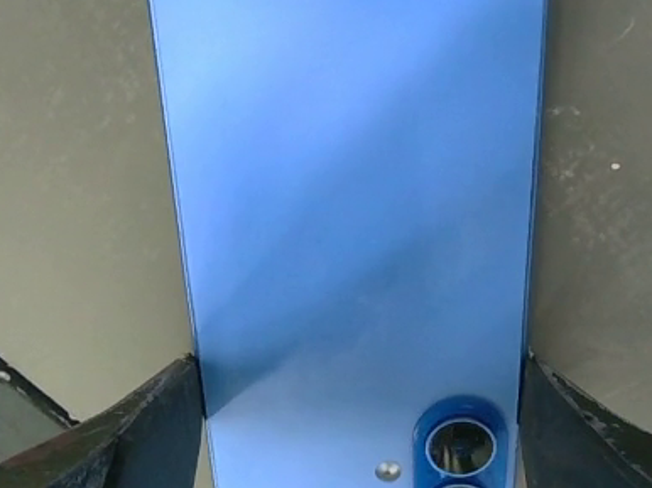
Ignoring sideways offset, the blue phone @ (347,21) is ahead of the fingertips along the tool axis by 1.2 in.
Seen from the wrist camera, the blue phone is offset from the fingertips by 0.1 in left.
